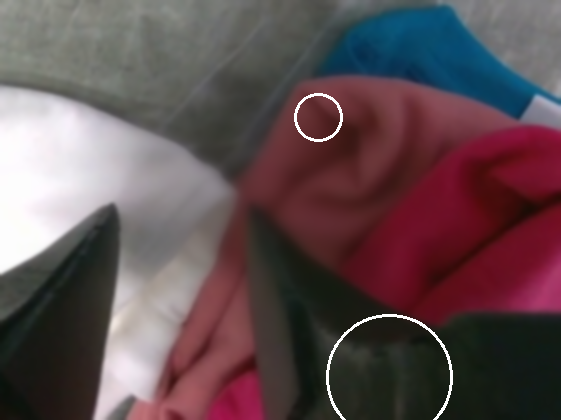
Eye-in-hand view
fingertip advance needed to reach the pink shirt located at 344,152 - 0.012 meters
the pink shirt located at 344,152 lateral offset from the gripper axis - right by 0.043 meters
